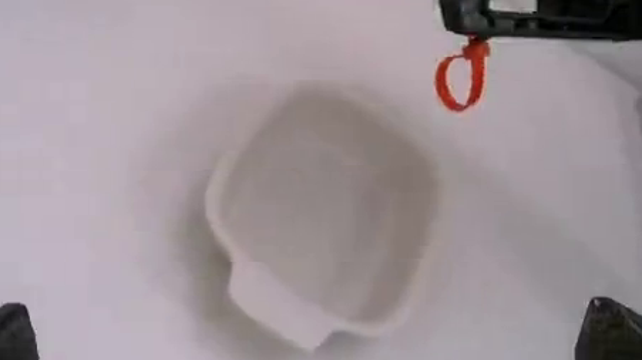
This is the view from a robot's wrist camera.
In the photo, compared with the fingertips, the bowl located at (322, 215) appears higher.
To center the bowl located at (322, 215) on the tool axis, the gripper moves 0.4 inches right and 6.1 inches down.
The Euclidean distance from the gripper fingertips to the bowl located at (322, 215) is 11.8 inches.
